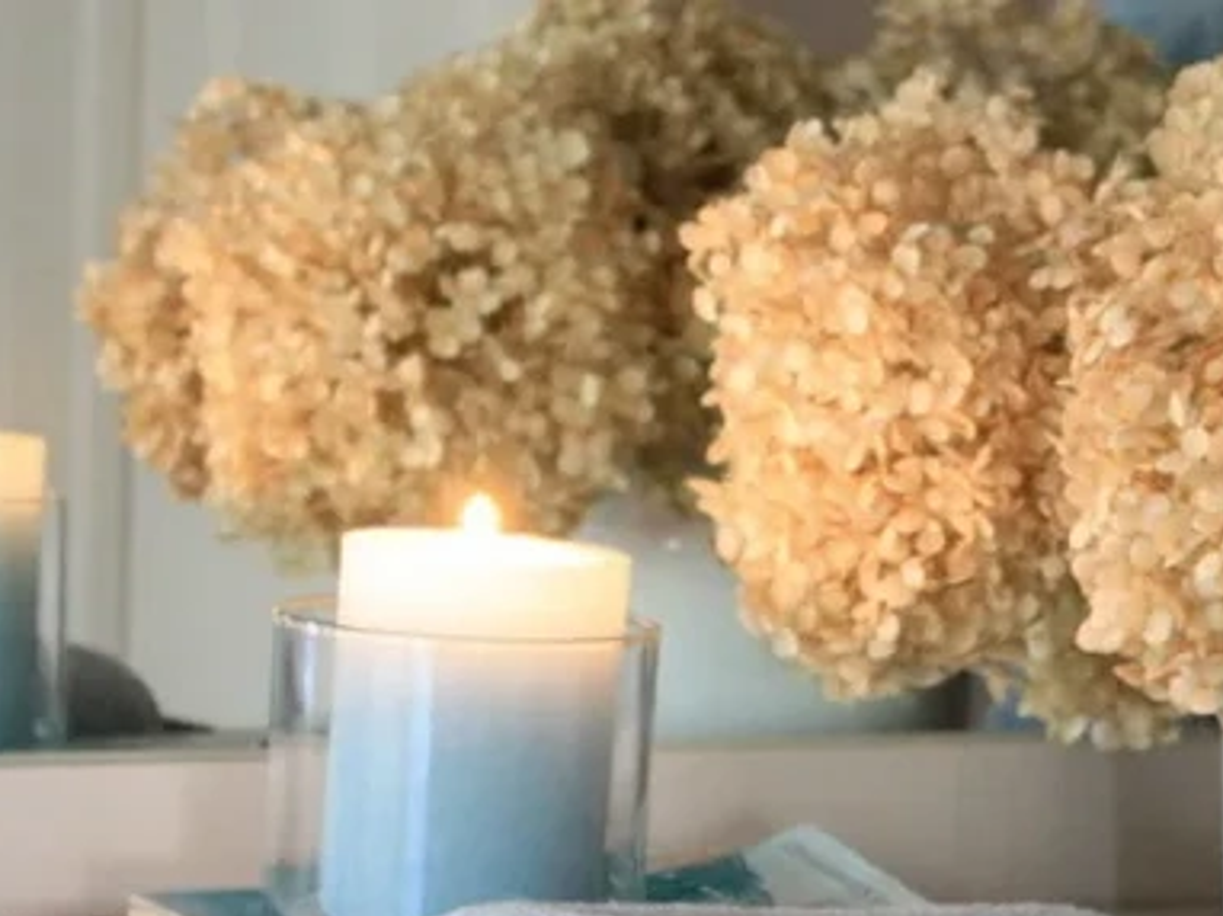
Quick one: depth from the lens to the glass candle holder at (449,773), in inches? 49.4 inches
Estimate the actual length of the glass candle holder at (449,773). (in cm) 10.1 centimetres
